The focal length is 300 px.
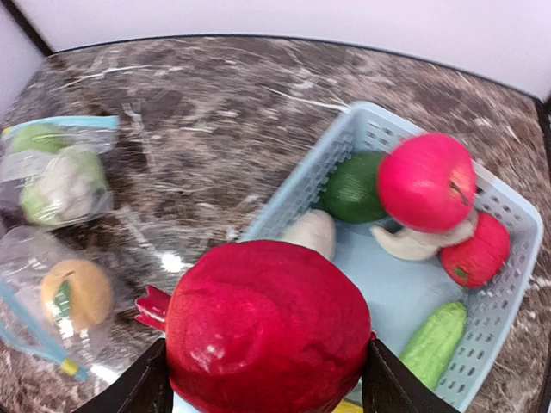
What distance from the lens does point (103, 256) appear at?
322mm

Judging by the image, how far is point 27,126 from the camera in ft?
0.947

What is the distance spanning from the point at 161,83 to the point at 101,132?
0.541ft

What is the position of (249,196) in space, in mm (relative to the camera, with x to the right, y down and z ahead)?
(-20, -11, 323)

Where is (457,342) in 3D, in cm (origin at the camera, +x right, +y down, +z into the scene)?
(15.9, 11.3, 19.4)

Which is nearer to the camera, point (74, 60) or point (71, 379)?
point (71, 379)

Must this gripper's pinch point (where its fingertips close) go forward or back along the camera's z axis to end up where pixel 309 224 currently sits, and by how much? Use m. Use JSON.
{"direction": "forward", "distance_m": 0.156}

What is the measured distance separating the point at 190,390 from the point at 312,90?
372 mm

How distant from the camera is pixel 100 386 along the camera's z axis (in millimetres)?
259

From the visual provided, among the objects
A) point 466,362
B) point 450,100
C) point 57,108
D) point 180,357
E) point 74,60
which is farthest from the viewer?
point 74,60

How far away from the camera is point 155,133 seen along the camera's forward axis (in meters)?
0.382

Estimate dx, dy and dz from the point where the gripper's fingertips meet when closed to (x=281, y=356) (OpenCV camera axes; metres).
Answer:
(0.003, -0.014, -0.026)

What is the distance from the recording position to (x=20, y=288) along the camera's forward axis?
21.5 cm

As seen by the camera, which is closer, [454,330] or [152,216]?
[454,330]

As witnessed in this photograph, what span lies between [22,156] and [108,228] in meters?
0.147

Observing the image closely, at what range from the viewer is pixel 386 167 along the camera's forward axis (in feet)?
0.670

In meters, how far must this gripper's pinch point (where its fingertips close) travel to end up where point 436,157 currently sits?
0.169

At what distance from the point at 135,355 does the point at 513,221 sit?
1.309ft

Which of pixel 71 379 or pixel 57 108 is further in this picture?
pixel 57 108

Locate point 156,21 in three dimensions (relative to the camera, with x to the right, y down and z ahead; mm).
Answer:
(-221, -370, 479)

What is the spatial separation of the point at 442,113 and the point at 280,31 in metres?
0.295

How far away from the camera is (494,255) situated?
0.195m

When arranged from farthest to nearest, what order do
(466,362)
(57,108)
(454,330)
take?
(57,108), (454,330), (466,362)

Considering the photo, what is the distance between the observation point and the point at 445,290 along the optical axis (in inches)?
9.73

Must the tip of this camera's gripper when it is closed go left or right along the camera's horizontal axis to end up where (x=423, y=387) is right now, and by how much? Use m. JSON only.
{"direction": "right", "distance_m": 0.040}

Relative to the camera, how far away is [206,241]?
310 mm

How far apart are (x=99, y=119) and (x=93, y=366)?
293mm
